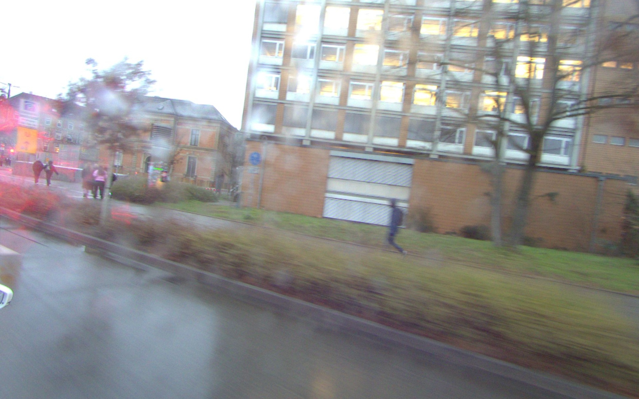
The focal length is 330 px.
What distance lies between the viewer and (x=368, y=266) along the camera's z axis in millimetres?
5218

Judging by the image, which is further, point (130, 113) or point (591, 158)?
point (591, 158)

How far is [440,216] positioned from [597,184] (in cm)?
955

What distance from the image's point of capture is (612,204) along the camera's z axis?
20383 mm

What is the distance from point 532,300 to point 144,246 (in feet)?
24.6

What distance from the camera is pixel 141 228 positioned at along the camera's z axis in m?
7.49

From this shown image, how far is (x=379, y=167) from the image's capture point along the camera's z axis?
22.9 m

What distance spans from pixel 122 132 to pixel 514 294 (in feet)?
32.7

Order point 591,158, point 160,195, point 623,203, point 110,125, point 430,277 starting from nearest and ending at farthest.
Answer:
point 430,277
point 110,125
point 160,195
point 623,203
point 591,158

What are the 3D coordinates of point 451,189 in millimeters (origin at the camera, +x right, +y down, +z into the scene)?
(8738, -1244, 21952)

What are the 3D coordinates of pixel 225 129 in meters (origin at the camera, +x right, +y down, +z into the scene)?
(-14.88, -11.81, 51.17)

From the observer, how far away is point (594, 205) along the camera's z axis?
19249 mm

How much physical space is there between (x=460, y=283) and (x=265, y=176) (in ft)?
68.1

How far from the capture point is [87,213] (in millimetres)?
9416

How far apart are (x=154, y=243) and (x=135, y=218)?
76.4 inches

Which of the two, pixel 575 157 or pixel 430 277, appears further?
pixel 575 157

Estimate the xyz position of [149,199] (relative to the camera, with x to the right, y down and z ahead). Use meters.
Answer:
(-8.93, -0.42, 17.12)

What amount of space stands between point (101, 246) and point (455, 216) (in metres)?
20.2

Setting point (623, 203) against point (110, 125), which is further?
point (623, 203)

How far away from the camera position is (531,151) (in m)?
11.7

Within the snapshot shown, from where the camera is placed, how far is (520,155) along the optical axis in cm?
3368

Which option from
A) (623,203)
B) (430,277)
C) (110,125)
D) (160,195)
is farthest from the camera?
(623,203)

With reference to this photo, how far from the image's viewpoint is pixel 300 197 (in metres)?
23.7
